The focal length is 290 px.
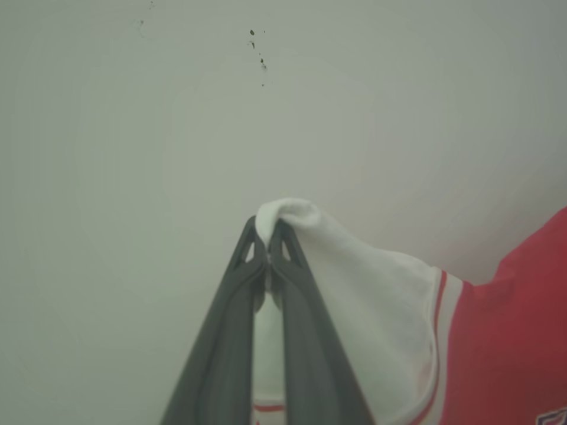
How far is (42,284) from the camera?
24.9cm

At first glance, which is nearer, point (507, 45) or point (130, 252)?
point (130, 252)

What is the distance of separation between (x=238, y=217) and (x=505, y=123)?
0.977 ft

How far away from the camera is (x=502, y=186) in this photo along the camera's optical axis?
30.7 cm

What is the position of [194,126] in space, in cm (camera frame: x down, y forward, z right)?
(-7.9, 25.8, -8.1)

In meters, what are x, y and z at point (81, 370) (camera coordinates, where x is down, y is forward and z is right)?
(0.147, 0.260, -0.187)

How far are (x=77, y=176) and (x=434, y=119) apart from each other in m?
0.34

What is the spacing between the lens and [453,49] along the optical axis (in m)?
0.29

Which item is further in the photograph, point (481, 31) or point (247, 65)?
point (481, 31)

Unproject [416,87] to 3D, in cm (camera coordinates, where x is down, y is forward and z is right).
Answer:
(-12.5, 28.4, 13.3)

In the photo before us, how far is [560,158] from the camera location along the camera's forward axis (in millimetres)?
315

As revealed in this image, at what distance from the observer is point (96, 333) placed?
10.21 inches

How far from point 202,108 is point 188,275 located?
154mm

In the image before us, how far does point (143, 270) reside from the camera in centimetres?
26.1

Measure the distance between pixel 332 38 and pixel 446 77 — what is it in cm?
12.5

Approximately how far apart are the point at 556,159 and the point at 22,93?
55.0 centimetres

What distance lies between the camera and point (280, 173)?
0.893ft

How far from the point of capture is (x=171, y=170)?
258mm

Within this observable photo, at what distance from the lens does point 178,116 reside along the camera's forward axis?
25.6cm

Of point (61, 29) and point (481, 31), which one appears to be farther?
point (481, 31)

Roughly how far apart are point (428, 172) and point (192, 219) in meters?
0.24
